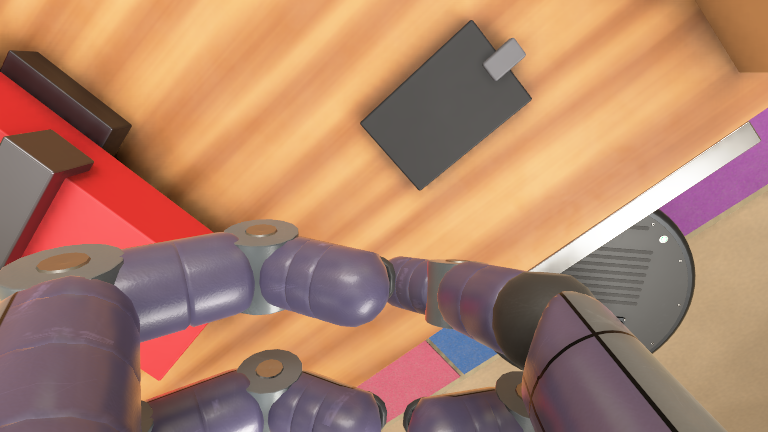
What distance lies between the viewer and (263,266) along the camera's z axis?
9.7cm

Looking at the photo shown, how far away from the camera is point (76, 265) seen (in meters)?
0.080

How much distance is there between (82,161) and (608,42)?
42.6 centimetres

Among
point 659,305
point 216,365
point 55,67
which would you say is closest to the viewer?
point 55,67

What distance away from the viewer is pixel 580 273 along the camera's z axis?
1079 mm

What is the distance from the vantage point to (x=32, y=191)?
0.951ft

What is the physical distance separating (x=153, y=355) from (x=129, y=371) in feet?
1.134

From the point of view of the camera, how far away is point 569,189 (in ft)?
1.195

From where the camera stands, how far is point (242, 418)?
0.353ft

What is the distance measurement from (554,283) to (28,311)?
94 millimetres

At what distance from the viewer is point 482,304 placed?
0.095m

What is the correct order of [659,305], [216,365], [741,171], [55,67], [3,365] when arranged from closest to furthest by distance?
1. [3,365]
2. [55,67]
3. [216,365]
4. [659,305]
5. [741,171]

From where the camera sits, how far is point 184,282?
0.288 ft

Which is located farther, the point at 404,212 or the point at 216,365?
the point at 216,365

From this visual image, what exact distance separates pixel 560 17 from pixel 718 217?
1308 millimetres

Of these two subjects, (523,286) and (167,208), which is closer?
(523,286)

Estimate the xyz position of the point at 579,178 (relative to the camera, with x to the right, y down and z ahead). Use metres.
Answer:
(0.176, -0.034, 0.360)

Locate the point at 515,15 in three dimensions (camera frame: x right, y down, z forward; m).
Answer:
(0.105, -0.161, 0.321)

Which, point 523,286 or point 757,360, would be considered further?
point 757,360

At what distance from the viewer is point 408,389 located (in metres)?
1.553

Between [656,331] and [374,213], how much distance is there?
111.3 cm

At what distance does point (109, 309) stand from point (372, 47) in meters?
0.312

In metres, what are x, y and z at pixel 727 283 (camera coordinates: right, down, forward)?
(1.141, 0.224, 1.332)
